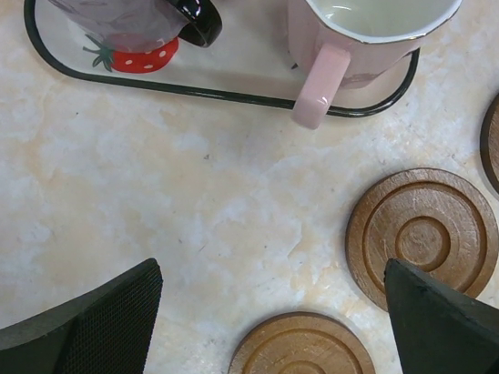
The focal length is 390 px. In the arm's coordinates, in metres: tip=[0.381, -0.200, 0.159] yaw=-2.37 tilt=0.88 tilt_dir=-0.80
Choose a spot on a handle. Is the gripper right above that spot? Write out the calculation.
Handle: pixel (334, 58)
Going straight down, the gripper lands at: (272, 246)
Offset right in the image ≈ 0.028 m
Offset up in the image ≈ 0.092 m
Image right, in the arm's axes = (cos(yaw), sin(yaw)) = (cos(-2.37), sin(-2.37)) = (-0.717, -0.697)
Image up, in the arm's axes = (-sin(yaw), cos(yaw)) = (0.697, -0.717)
Move = offset right × image right + offset up × image up = 0.028 × (-0.717, -0.697) + 0.092 × (0.697, -0.717) = (0.044, -0.085) m
Target = tip + move = (0.381, -0.200) + (0.044, -0.085) = (0.425, -0.285) m
Length of the move = √(0.044² + (-0.085)²) = 0.096 m
Lined up (within 0.02 m)? 0.096 ≥ 0.02, so no
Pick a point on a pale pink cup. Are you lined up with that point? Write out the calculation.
Pale pink cup: pixel (352, 35)
Going straight down, the gripper lands at: (272, 246)
Offset right in the image ≈ 0.034 m
Offset up in the image ≈ 0.098 m
Image right, in the arm's axes = (cos(yaw), sin(yaw)) = (cos(-2.37), sin(-2.37)) = (-0.717, -0.697)
Image up, in the arm's axes = (-sin(yaw), cos(yaw)) = (0.697, -0.717)
Move = offset right × image right + offset up × image up = 0.034 × (-0.717, -0.697) + 0.098 × (0.697, -0.717) = (0.044, -0.094) m
Target = tip + move = (0.381, -0.200) + (0.044, -0.094) = (0.425, -0.294) m
Length of the move = √(0.044² + (-0.094)²) = 0.104 m
Lined up (within 0.02 m)? 0.104 ≥ 0.02, so no
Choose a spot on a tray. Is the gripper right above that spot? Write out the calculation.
Tray: pixel (242, 70)
Going straight down, the gripper lands at: (272, 246)
Offset right in the image ≈ -0.022 m
Offset up in the image ≈ 0.126 m
Image right, in the arm's axes = (cos(yaw), sin(yaw)) = (cos(-2.37), sin(-2.37)) = (-0.717, -0.697)
Image up, in the arm's axes = (-sin(yaw), cos(yaw)) = (0.697, -0.717)
Move = offset right × image right + offset up × image up = -0.022 × (-0.717, -0.697) + 0.126 × (0.697, -0.717) = (0.104, -0.075) m
Target = tip + move = (0.381, -0.200) + (0.104, -0.075) = (0.485, -0.275) m
Length of the move = √(0.104² + (-0.075)²) = 0.128 m
Lined up (within 0.02 m)? 0.128 ≥ 0.02, so no
